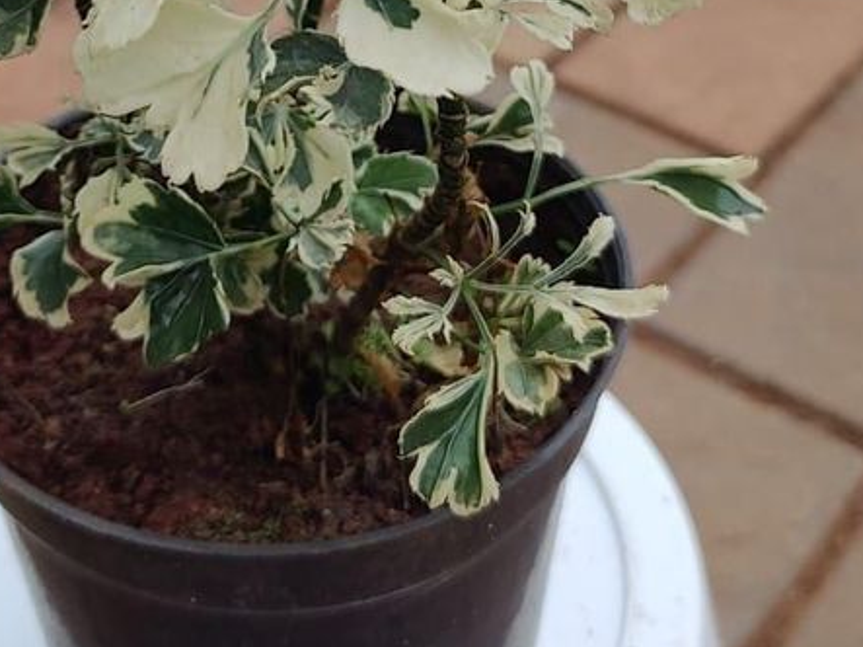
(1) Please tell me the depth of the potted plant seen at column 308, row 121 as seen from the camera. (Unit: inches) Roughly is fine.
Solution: About 20 inches.
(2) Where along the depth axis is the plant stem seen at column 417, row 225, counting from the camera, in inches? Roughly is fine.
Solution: Maybe 23 inches.
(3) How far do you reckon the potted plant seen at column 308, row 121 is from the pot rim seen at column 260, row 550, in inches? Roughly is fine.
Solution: I get 3 inches.
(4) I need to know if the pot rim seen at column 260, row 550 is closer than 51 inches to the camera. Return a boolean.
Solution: true
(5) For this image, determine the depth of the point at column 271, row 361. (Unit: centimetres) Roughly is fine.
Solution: Its depth is about 59 centimetres.
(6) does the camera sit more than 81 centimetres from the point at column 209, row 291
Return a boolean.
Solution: false
